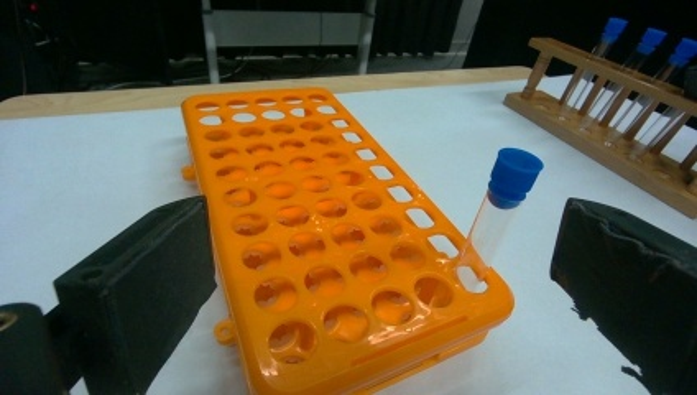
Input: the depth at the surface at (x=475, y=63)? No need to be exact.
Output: Approx. 152 cm
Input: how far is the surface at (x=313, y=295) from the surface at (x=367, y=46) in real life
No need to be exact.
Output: Approx. 183 cm
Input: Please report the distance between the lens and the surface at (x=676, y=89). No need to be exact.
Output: Approx. 33 cm
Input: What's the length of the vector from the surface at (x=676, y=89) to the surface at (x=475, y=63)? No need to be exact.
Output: Approx. 130 cm
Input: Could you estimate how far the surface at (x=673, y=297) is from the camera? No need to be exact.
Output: Approx. 6 cm
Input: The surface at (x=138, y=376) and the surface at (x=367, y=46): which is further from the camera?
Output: The surface at (x=367, y=46)
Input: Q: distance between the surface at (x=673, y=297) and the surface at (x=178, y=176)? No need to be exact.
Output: Approx. 29 cm
